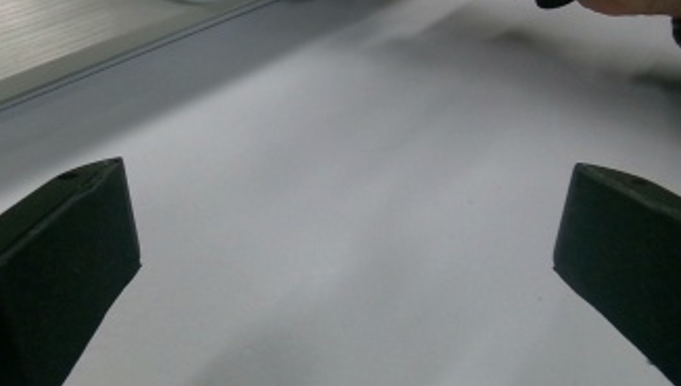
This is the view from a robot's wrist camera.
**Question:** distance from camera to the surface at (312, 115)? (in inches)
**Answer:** 8.3 in

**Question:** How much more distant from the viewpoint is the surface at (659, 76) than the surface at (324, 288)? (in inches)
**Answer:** 4.6 in

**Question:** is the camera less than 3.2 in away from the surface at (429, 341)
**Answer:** No

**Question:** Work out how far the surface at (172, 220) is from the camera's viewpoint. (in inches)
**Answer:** 6.4 in

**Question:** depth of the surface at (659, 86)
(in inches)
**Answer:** 10.4 in

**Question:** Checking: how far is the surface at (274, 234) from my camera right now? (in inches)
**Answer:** 6.5 in

